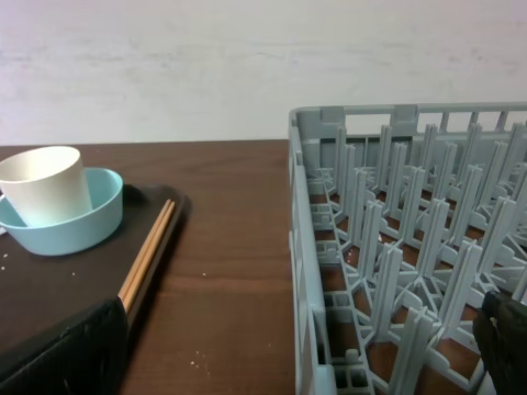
how far is the bowl at x=65, y=237 away from the gripper tips
Answer in a sentence. That's about 0.335 m.
In the left-right direction, how far is the white cup at x=36, y=184 from the fingers? Tell me briefly. Maybe 0.235 m to the left.
Is the white cup at x=36, y=184 beyond where the jaws end up after a 0.5 m advance along their pointing direction? Yes or no? no
